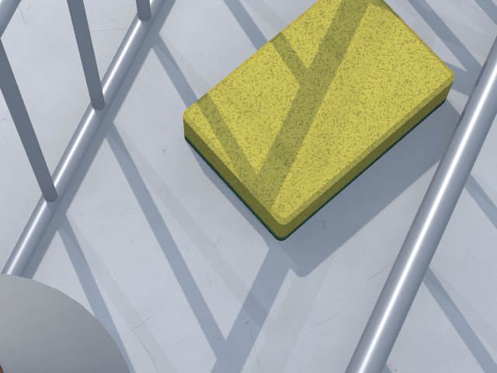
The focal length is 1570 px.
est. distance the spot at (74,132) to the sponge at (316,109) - 11.2 centimeters
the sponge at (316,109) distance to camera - 67.9 centimeters
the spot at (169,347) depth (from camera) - 68.2 centimeters
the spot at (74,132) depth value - 70.8 centimeters
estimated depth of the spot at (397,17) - 69.2 centimeters
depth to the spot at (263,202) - 66.8 centimeters
